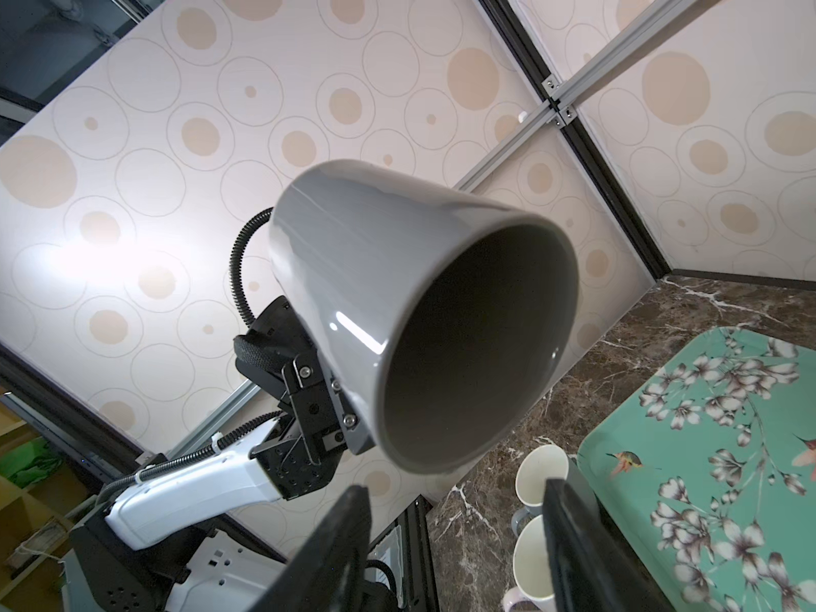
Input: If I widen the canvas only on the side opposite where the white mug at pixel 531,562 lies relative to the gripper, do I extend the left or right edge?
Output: Left.
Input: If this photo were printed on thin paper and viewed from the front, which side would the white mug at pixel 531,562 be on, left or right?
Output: Right.
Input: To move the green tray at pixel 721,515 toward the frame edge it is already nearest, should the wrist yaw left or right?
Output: Left.
